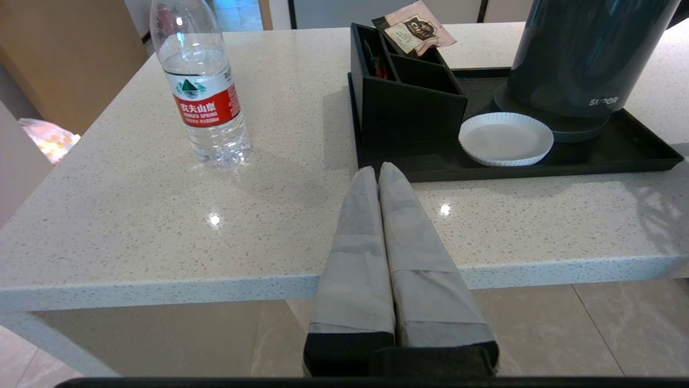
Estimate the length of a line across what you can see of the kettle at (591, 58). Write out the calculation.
Real size: about 13.4 cm
Edge pixels: (525, 26), (637, 81)
Size in the image = sqrt((637 - 525)^2 + (81 - 26)^2) = 125 px
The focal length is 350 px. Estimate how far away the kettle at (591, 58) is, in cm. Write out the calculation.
Distance from the camera = focal length * real size / size in the image = 350 * 13.4 / 125 = 37.5 cm
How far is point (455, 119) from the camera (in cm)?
39.1
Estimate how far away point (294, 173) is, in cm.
39.8
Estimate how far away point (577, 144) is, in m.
0.423
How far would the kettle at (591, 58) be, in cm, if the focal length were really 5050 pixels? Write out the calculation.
Distance from the camera = focal length * real size / size in the image = 5050 * 13.4 / 125 = 541.4 cm
